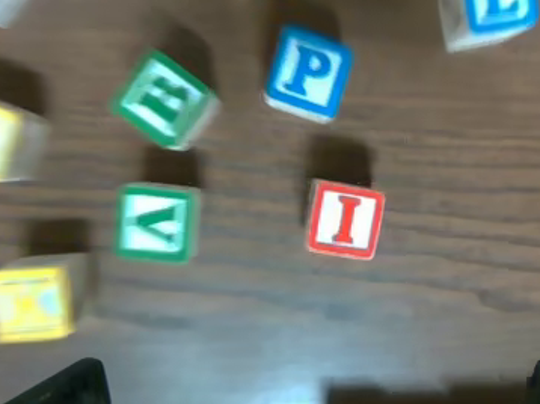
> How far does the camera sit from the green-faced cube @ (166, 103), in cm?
Close to 19.7 centimeters.
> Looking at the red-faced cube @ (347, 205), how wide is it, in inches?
I'd put it at 1.2 inches.
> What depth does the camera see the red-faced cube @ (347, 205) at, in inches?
Around 8.2 inches.
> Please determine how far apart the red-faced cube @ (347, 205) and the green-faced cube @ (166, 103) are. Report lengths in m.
I get 0.085 meters.
